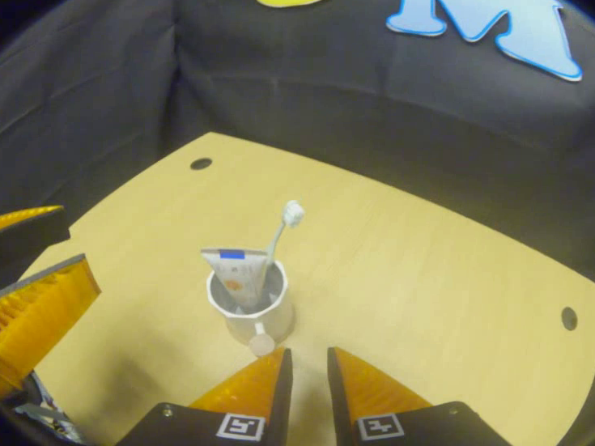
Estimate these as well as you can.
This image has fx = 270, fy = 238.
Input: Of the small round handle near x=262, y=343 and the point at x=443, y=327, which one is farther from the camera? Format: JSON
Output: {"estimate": "point at x=443, y=327"}
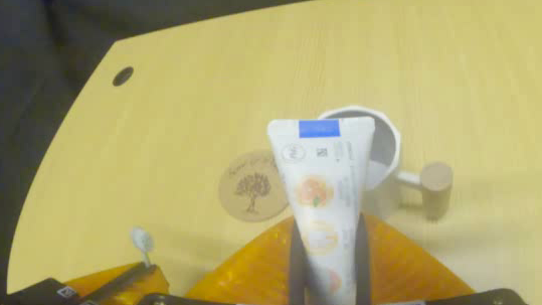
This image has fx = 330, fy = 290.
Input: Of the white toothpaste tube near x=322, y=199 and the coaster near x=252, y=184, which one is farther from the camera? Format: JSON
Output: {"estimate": "coaster"}
